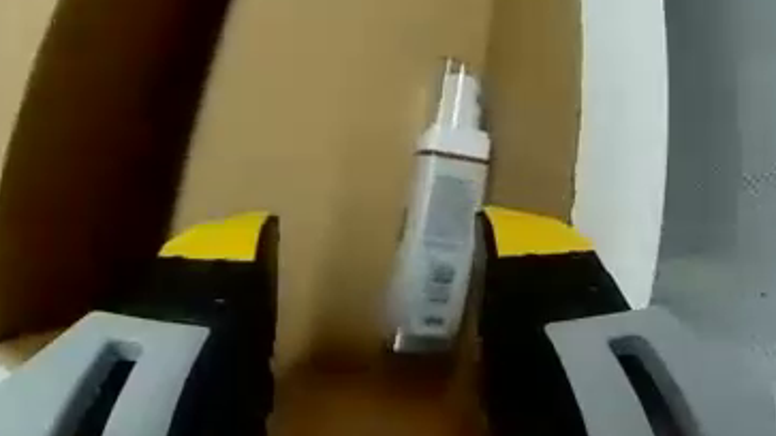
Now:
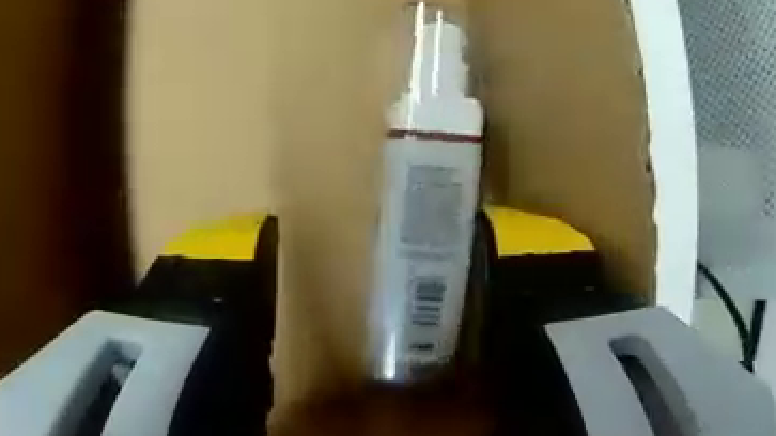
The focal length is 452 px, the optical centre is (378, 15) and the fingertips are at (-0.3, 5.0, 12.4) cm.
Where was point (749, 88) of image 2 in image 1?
[729, 188]
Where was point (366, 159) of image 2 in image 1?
[397, 169]
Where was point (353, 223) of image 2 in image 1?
[385, 213]
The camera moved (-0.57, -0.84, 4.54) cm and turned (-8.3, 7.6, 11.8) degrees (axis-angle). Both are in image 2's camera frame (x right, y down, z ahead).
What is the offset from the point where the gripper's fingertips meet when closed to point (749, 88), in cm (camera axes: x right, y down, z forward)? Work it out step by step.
Same point in image 1: (729, 188)
Lens distortion: too large to triangulate
Depth: about 16.7 cm
Right of the camera: about 18.5 cm
Down from the camera: about 3.7 cm
From the fingertips = (right, down, depth) - fingertips = (18.5, 3.7, 16.7) - (-0.3, 5.0, 12.4) = (18.8, -1.3, 4.3) cm
Is that point where the fingertips would close? no
